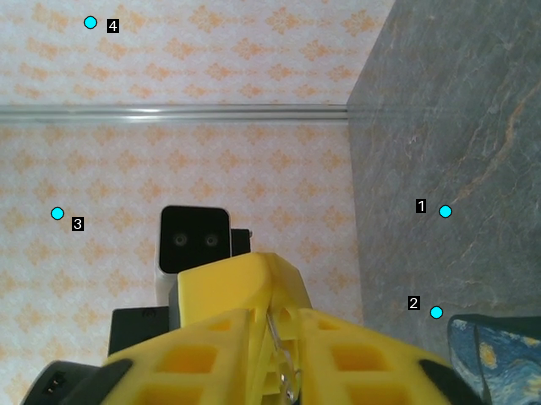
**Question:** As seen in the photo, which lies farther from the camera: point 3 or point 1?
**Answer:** It would be point 3.

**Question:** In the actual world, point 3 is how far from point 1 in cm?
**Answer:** Around 80.5 centimeters.

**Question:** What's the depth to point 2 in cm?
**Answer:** It's roughly 37.0 centimeters from the lens.

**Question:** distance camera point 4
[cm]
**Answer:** Close to 53.2 centimeters.

